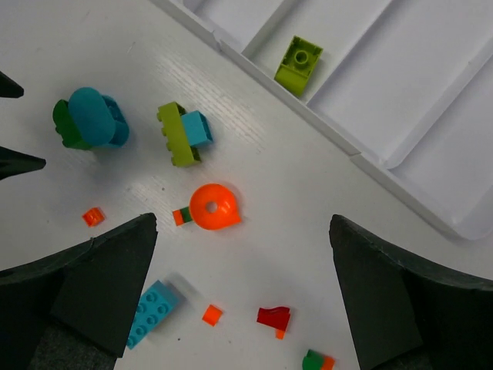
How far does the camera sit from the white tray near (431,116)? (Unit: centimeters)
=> 30.5 centimeters
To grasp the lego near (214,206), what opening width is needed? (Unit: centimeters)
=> 5.0 centimeters
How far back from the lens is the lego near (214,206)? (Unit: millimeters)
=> 320 millimeters
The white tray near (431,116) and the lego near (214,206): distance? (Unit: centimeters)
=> 24.2 centimeters
